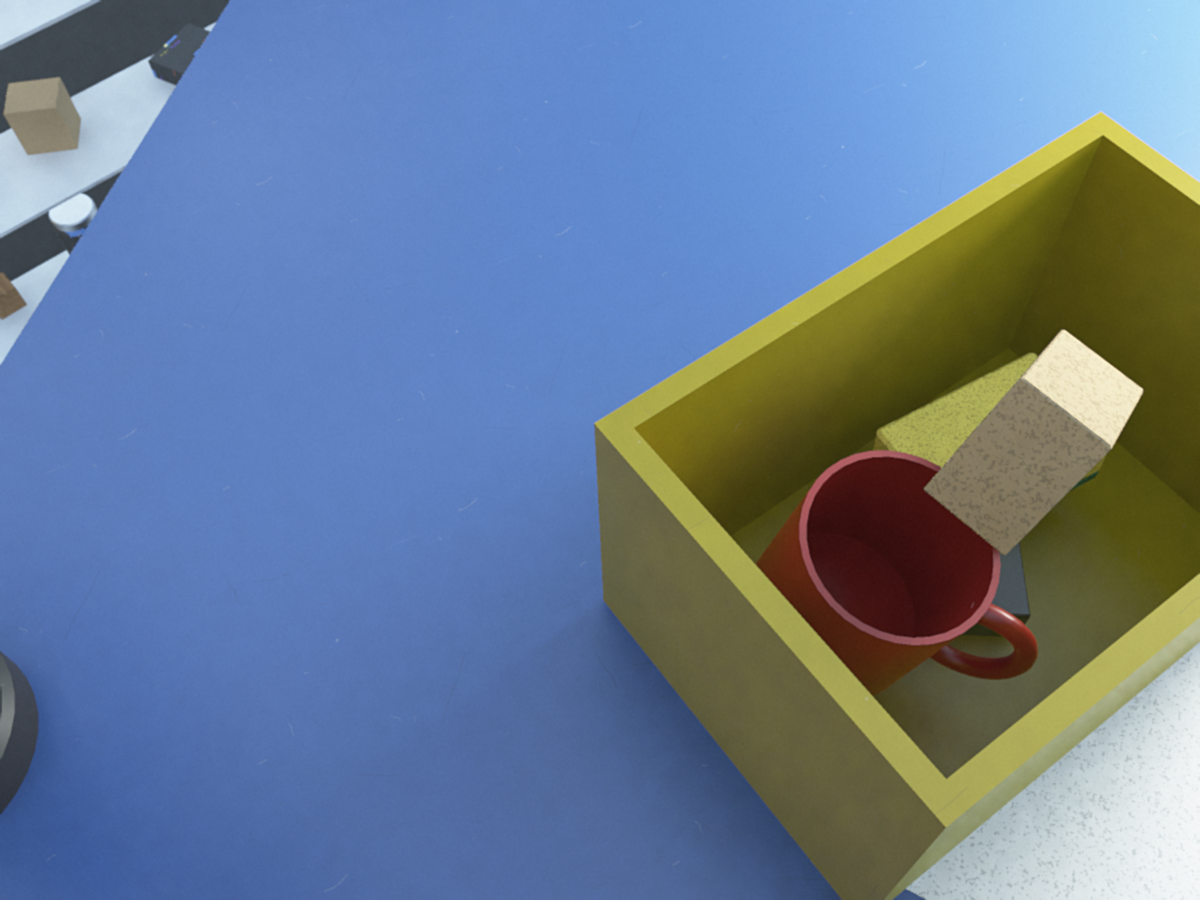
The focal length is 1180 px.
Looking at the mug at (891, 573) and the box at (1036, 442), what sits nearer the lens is the box.
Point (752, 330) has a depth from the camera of 503 mm.
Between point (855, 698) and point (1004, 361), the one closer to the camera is point (855, 698).
